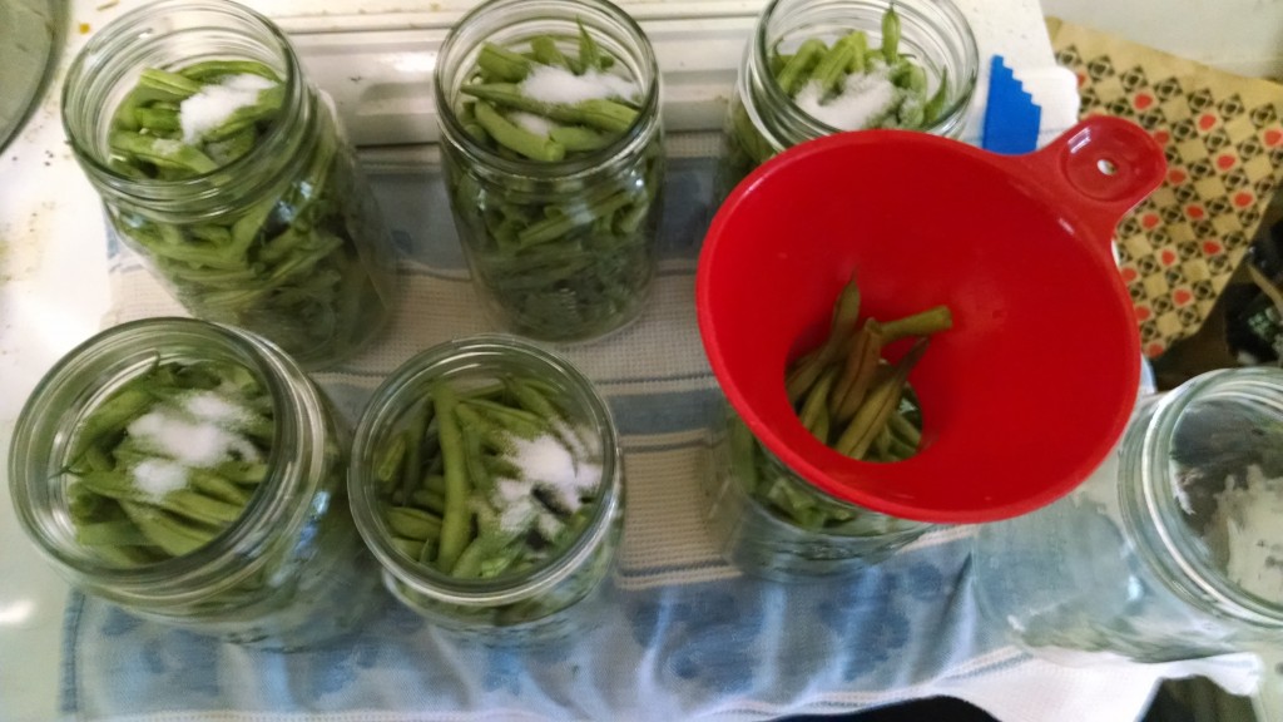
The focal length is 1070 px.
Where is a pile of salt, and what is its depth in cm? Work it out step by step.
Location: (218, 103)
Edge pixels: (182, 125), (264, 78)
Size in pixels = sqrt((264 - 182)**2 + (125 - 78)**2) = 95 px
Physical size ~ 3.2 cm
Depth = focal length * physical size / size in pixels = 1070 * 3.2 / 95 = 36.0 cm
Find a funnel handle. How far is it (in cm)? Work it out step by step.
Location: (1098, 172)
Edge pixels: (1031, 178), (1167, 162)
Size in pixels = sqrt((1167 - 1031)**2 + (178 - 162)**2) = 137 px
Physical size ~ 4.1 cm
Depth = focal length * physical size / size in pixels = 1070 * 4.1 / 137 = 32.0 cm
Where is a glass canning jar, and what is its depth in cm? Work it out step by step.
Location: (194, 485)
Edge pixels: (45, 377), (366, 609)
Size in pixels = sqrt((366 - 45)**2 + (609 - 377)**2) = 396 px
Physical size ~ 11.6 cm
Depth = focal length * physical size / size in pixels = 1070 * 11.6 / 396 = 31.3 cm
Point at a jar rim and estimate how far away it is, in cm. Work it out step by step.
Location: (105, 377)
Edge pixels: (15, 426), (316, 483)
Size in pixels = sqrt((316 - 15)**2 + (483 - 426)**2) = 306 px
Physical size ~ 8.8 cm
Depth = focal length * physical size / size in pixels = 1070 * 8.8 / 306 = 30.8 cm
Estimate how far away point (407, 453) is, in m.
0.34
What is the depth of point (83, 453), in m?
0.32
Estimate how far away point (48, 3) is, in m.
0.46
